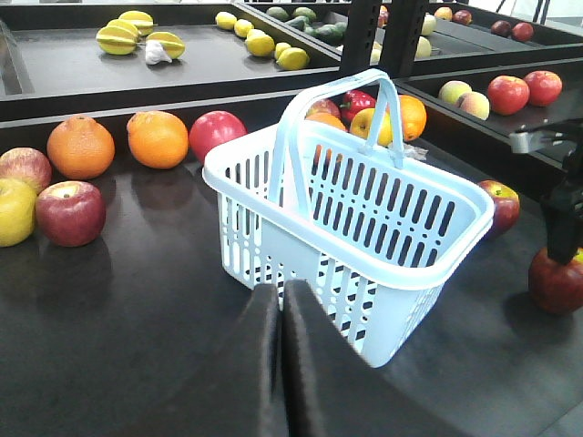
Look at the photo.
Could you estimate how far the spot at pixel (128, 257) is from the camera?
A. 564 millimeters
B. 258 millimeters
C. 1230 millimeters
A
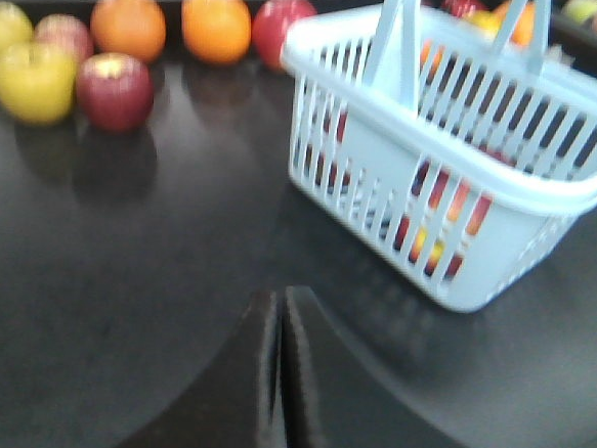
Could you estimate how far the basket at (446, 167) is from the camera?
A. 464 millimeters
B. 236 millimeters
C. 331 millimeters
C
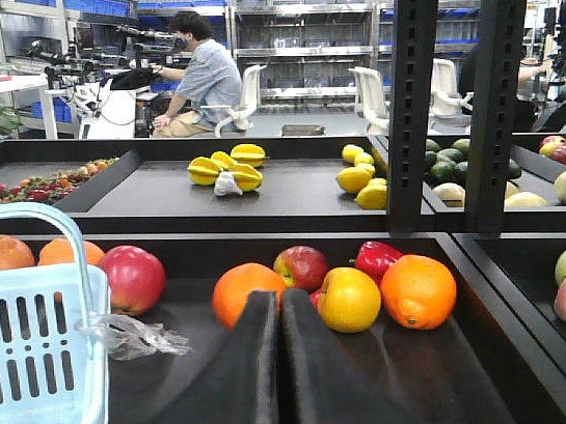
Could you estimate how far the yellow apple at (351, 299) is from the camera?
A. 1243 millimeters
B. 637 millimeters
B
